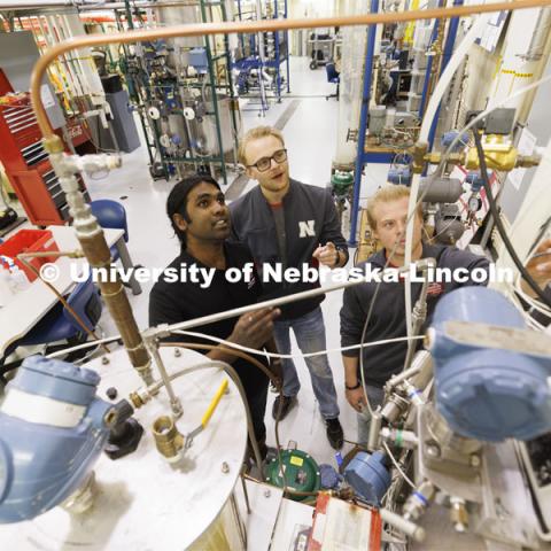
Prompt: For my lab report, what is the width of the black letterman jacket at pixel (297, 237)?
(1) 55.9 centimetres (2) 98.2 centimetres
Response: 1

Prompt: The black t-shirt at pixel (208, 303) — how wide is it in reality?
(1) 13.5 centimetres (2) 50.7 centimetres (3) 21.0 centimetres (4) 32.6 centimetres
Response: 2

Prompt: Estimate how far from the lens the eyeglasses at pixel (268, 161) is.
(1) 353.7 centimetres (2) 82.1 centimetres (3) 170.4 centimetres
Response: 3

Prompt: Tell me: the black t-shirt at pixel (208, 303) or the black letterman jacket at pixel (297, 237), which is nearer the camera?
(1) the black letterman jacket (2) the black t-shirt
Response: 2

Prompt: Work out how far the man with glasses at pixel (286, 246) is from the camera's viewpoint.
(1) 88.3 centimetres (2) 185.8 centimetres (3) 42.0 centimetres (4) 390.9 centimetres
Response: 2

